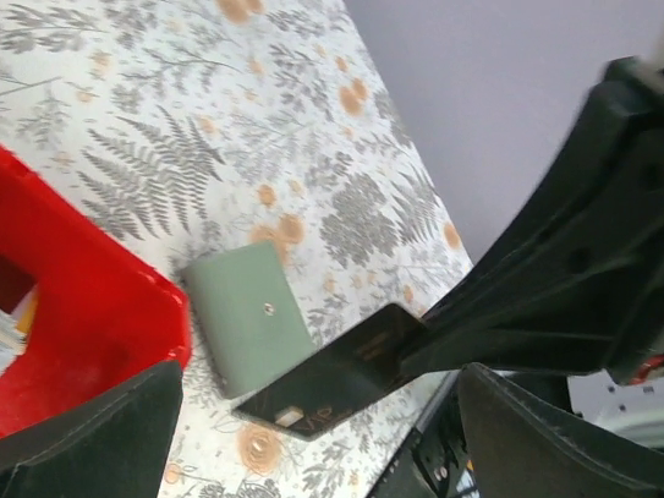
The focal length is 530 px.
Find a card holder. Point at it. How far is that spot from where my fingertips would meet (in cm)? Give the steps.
Where the fingertips would meet: pixel (320, 365), depth ~ 14.9 cm
Card holder: pixel (240, 294), depth ~ 39.9 cm
Ahead = object depth - fingertip depth = 39.9 - 14.9 = 25.0 cm
Right of the fingertips ~ -6.4 cm
Down from the fingertips ~ -2.3 cm
Straight-line distance = sqrt(ahead**2 + right**2 + down**2) = sqrt(25.0**2 + (-6.4)**2 + (-2.3)**2) = 25.9 cm
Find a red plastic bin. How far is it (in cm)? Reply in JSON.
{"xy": [110, 321], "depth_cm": 32.4}
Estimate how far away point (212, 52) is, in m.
0.495
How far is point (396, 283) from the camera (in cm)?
61.5
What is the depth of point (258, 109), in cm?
52.2
